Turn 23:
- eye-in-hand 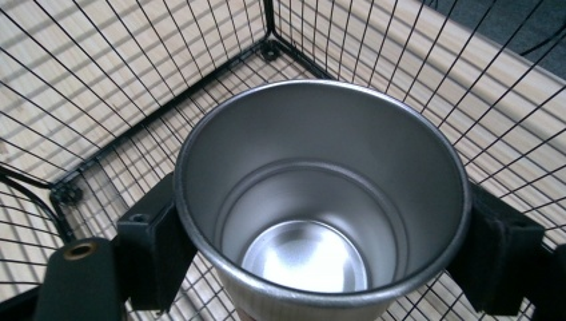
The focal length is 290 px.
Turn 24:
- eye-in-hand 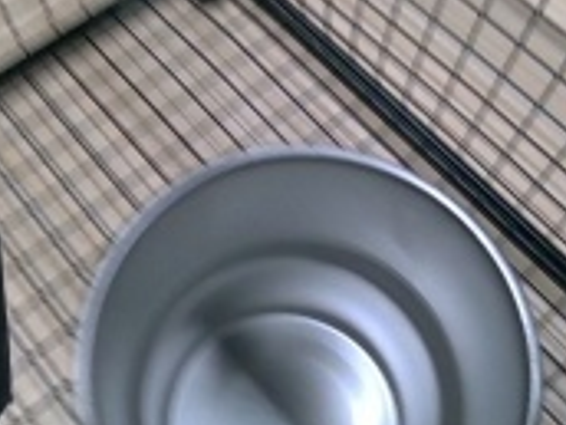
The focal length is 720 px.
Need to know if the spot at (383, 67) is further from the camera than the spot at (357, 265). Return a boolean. True
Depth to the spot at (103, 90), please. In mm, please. It's 248 mm away.
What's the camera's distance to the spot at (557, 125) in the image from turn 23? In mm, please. 197 mm.
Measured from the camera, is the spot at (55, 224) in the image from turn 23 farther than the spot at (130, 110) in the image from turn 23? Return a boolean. False
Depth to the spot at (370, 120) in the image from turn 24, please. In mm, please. The spot at (370, 120) in the image from turn 24 sits about 248 mm away.
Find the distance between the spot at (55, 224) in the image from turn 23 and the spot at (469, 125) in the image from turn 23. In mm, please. 285 mm
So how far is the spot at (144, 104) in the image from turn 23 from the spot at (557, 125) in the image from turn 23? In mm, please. My estimate is 299 mm.
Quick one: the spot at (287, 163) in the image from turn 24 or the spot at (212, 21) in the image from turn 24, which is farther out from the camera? Probably the spot at (212, 21) in the image from turn 24.
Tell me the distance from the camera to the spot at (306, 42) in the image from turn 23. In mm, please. The spot at (306, 42) in the image from turn 23 sits about 237 mm away.
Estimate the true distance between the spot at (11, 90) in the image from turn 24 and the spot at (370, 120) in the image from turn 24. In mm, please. Roughly 125 mm in a straight line.
